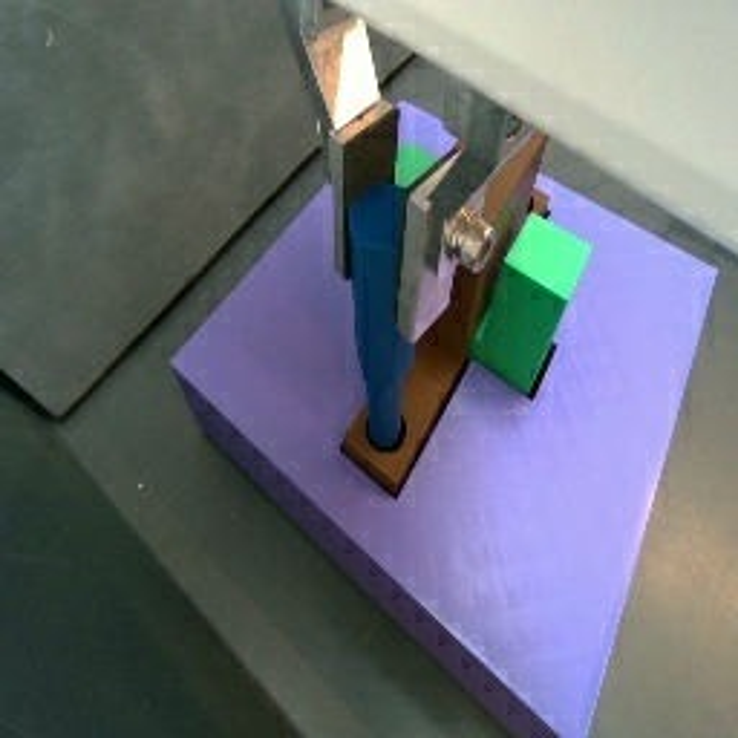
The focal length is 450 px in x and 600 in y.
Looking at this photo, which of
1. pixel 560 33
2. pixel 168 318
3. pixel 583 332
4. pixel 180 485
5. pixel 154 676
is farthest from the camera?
pixel 168 318

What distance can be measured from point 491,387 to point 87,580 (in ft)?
0.65

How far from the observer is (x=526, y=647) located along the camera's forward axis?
0.597ft

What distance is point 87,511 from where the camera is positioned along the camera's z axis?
235 millimetres

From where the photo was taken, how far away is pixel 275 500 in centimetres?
26.0

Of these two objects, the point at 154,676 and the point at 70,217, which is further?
the point at 70,217

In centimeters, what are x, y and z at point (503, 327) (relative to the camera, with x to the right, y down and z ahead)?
(6.9, -1.6, 21.9)

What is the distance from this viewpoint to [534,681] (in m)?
0.18

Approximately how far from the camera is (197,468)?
276mm

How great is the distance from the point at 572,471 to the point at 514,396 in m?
0.04

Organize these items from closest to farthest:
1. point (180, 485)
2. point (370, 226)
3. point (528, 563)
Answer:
point (370, 226)
point (528, 563)
point (180, 485)

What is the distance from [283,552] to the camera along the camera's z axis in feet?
0.83

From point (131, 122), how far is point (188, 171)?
43 millimetres

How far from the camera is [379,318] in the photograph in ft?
0.49

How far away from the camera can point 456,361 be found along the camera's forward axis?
0.23 m

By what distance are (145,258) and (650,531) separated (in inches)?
13.67

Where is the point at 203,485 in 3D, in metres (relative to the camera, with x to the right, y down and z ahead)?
(-0.094, 0.051, 0.271)

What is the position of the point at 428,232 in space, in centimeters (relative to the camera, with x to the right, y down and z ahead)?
(1.7, -2.6, 11.2)

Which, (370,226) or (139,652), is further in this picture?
(139,652)

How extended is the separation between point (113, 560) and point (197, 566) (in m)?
0.05

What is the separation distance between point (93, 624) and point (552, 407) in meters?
0.21

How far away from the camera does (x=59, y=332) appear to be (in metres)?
0.28
